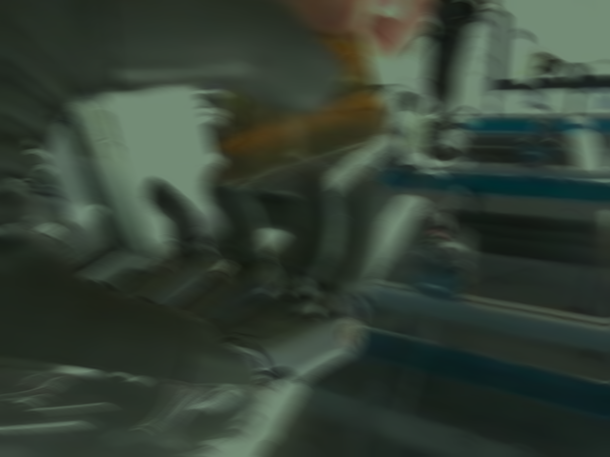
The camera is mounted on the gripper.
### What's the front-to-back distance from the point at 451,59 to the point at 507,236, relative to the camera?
Looks like 1.45 m.

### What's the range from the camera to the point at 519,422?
Roughly 1.86 m from the viewpoint.

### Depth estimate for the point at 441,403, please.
It's about 2.03 m away.

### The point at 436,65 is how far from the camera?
About 1.65 m.

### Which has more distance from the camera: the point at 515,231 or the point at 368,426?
That's the point at 515,231.

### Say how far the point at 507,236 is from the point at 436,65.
1.91 m or so.

